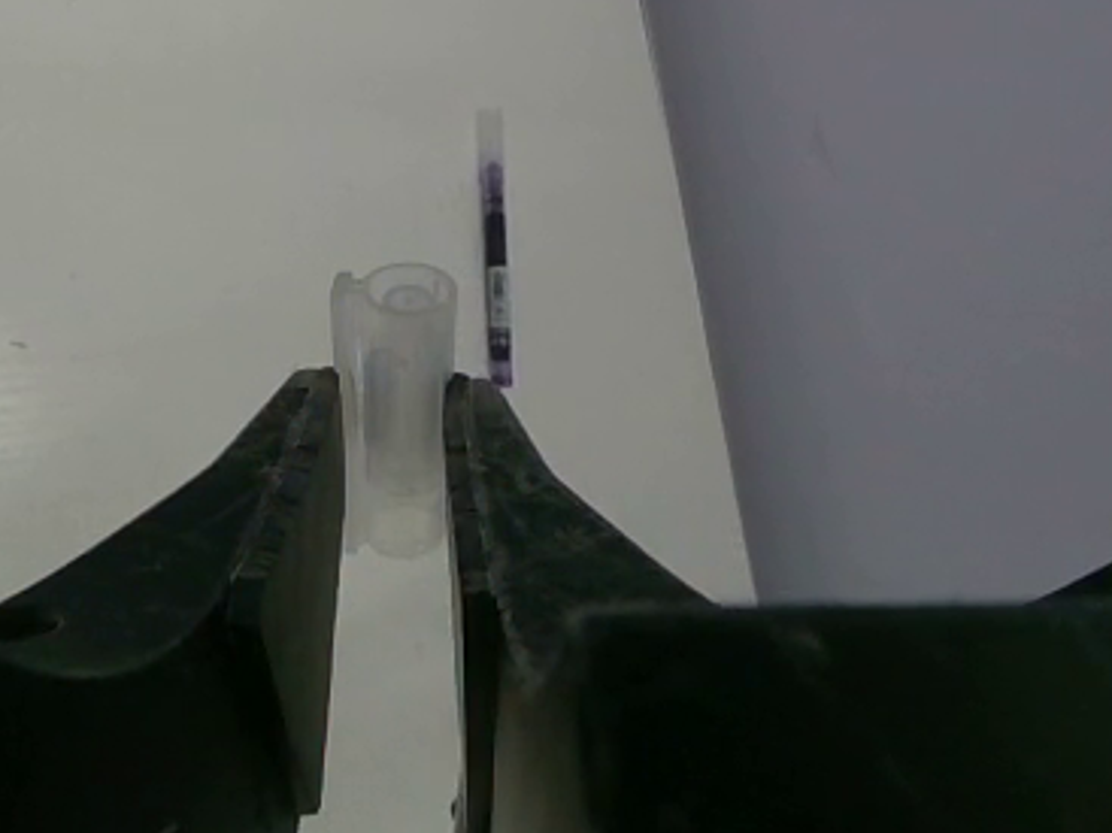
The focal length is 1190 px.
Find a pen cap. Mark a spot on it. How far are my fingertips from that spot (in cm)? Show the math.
Where the fingertips would meet: pixel (392, 398), depth ≈ 14.9 cm
Pen cap: pixel (392, 319), depth ≈ 15.0 cm
Forward = object depth - fingertip depth = 15.0 - 14.9 = 0.1 cm
Right of the fingertips ≈ 0.0 cm
Down from the fingertips ≈ -1.0 cm
Distance = √(forward² + right² + down²) = √(0.1² + 0.0² + (-1.0)²) = 1.0 cm
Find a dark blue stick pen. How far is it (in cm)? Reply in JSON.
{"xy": [486, 116], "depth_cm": 60.9}
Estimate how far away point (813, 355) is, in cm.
73.8
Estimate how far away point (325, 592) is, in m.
0.114
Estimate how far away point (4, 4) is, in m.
0.414
